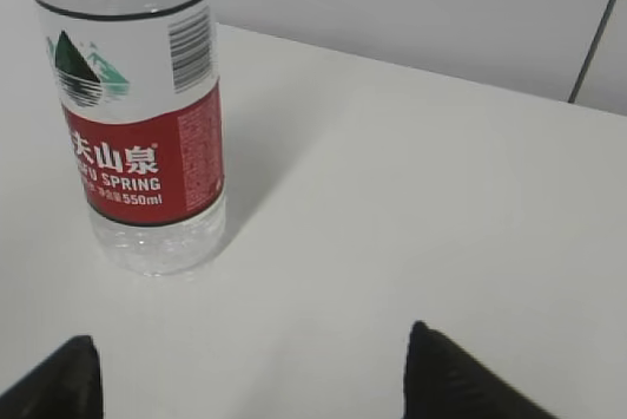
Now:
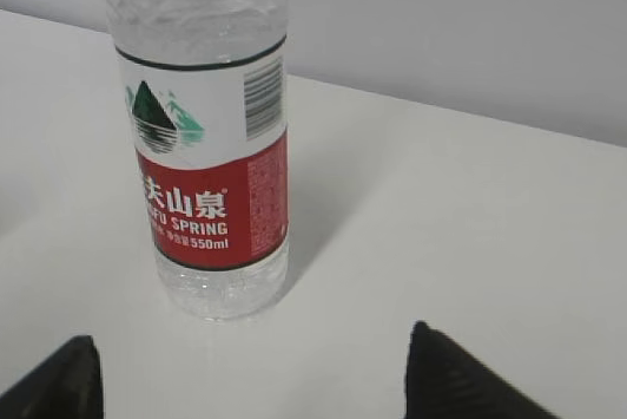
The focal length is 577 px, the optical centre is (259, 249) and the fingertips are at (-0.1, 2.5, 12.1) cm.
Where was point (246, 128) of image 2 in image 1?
[174, 80]
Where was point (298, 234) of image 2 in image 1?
[235, 188]
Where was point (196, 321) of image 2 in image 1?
[134, 277]
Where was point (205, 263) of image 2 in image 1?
[140, 219]
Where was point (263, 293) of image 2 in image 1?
[202, 247]
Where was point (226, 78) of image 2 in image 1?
[150, 28]
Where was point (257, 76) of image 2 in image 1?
[183, 26]
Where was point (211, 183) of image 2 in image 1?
[140, 138]
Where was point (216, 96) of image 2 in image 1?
[140, 47]
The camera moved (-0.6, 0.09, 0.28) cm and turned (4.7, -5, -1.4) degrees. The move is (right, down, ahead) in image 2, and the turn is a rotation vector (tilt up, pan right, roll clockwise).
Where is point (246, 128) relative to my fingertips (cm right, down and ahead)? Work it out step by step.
Same point in image 1: (174, 80)
Lens distortion: small
Corrected for the turn = (174, 80) rotated by (-4.7, 5, 1.4) degrees = (230, 130)
Disparity in x = 230 − 246 = -16 px
Pixels from centre = 230 − 259 = -29 px
Depth = (focal length × move right − pixels from centre × move ahead) ÷ disparity = (577 × (-0.6) − (-29) × 0.28) ÷ (-16) = (-346.2 − (-8.12)) ÷ (-16) = -338.08 ÷ (-16) = 21.1 cm
Right of the camera = (x − centre x) × depth ÷ focal length = (246 − 259) × 21.1 ÷ 577 = -0.5 cm
Down from the camera = (y − centre y) × depth ÷ focal length = (128 − 249) × 21.1 ÷ 577 = -4.4 cm
Offset = (right, down, depth) − fingertips = (-0.5, -4.4, 21.1) − (-0.1, 2.5, 12.1) = (-0.4, -6.9, 9.0) cm
Is that point where the fingertips would close? no
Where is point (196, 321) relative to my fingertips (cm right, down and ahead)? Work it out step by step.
Same point in image 1: (134, 277)
Lens distortion: small, but the parallax is too slight for a reliable depth
Estimated depth ≈ 27.9 cm
Right of the camera = (x − centre x) × depth ÷ focal length = (196 − 259) × 27.9 ÷ 577 = -3.0 cm
Down from the camera = (y − centre y) × depth ÷ focal length = (321 − 249) × 27.9 ÷ 577 = 3.5 cm
Offset = (right, down, depth) − fingertips = (-3.0, 3.5, 27.9) − (-0.1, 2.5, 12.1) = (-2.9, 1.0, 15.8) cm
Is that point where the fingertips would close? no
